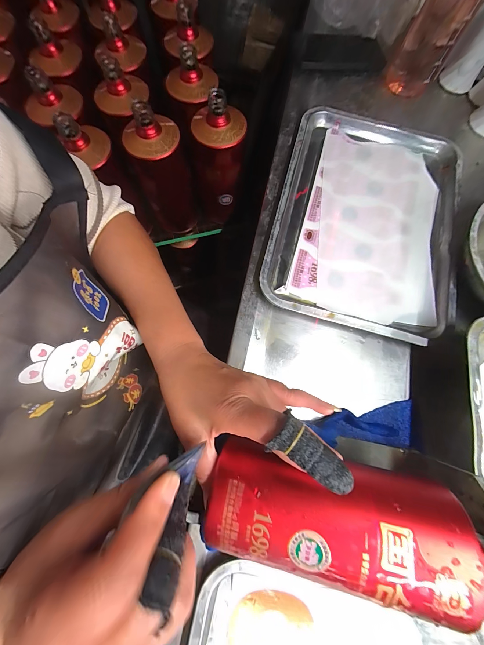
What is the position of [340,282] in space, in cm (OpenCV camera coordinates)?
(13.8, -5.6, 34.0)

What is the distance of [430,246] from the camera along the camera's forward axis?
1.168 ft

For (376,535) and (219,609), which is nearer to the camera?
(376,535)

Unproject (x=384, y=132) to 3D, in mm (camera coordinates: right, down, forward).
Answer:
(235, -313, 399)

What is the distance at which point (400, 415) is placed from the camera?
0.300 m

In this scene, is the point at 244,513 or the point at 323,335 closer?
the point at 244,513

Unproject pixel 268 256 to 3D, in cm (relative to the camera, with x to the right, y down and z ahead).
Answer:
(3.6, -8.8, 32.1)

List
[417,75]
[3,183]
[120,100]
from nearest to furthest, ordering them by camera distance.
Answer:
[3,183]
[120,100]
[417,75]

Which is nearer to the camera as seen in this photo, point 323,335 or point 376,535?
point 376,535

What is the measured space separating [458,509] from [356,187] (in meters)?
0.406

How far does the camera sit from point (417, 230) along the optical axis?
1.187 ft

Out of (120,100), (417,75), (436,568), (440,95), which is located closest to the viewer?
(436,568)

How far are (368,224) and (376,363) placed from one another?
20.3 centimetres

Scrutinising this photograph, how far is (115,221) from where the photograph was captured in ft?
0.884

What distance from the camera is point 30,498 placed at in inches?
6.23

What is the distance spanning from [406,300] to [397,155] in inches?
9.98

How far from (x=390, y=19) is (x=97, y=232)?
2.024 ft

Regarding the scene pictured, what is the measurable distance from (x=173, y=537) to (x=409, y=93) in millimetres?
683

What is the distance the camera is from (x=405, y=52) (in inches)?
16.45

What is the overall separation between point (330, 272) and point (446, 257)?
0.565ft

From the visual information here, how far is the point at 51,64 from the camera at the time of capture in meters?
0.385

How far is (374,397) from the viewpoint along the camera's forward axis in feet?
1.004

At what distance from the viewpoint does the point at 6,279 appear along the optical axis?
138mm
